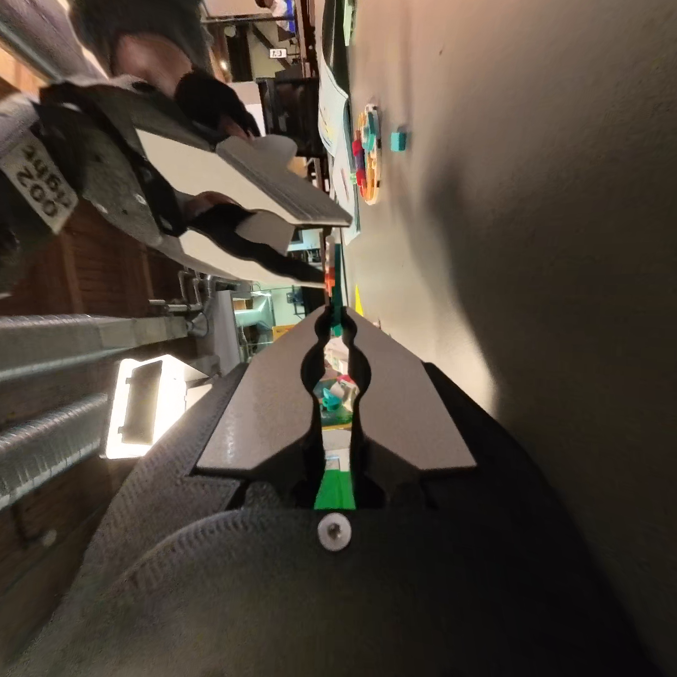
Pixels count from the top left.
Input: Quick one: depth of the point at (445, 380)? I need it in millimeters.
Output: 89 mm
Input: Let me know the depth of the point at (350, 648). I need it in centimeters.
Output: 3.8 cm
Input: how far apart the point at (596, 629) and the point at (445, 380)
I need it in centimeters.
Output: 5.6 cm
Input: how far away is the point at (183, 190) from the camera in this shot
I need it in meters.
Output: 0.144 m
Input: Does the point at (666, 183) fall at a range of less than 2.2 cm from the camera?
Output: no
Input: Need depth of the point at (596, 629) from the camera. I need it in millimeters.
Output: 43 mm
